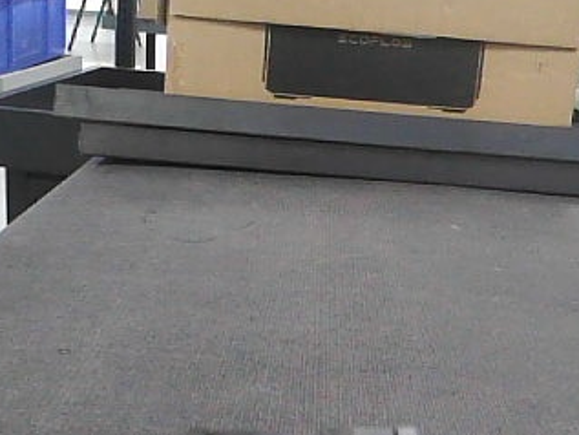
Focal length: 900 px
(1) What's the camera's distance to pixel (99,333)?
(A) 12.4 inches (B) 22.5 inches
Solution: B
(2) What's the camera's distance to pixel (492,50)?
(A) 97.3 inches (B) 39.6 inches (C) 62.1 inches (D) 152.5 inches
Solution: B
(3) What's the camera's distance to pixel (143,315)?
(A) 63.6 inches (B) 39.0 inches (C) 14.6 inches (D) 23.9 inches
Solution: D
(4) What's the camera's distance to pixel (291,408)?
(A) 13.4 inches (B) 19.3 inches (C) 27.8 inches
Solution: B
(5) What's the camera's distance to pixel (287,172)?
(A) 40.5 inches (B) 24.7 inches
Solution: A
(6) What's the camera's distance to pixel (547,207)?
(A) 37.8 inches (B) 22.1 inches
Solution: A
